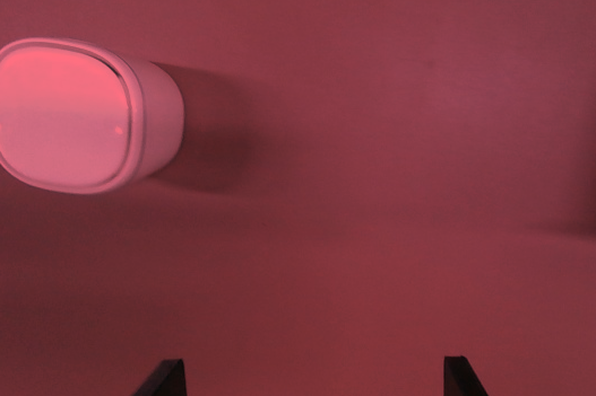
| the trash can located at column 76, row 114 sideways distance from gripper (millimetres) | left by 219 |
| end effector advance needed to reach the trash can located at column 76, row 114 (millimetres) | 222 |
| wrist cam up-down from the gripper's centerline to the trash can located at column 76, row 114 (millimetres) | up by 102 |
